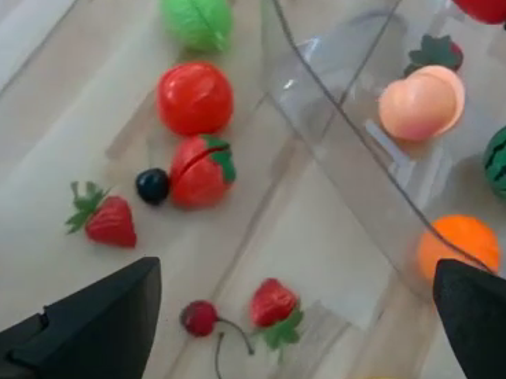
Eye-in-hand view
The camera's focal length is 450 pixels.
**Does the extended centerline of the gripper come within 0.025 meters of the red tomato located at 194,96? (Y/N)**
N

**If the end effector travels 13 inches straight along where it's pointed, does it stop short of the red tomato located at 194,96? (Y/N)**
N

